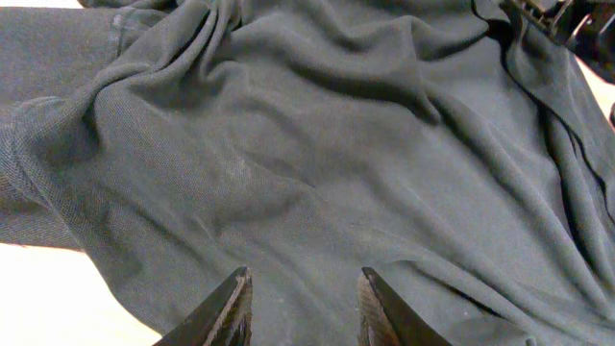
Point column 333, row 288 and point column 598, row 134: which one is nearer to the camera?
point column 333, row 288
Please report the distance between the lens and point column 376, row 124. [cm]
23.5
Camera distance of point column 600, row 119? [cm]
31.1
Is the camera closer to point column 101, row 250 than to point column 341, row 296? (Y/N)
Y
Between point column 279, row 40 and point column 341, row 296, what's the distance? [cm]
18.2
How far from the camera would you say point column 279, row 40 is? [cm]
22.3
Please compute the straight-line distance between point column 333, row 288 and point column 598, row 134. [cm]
31.1
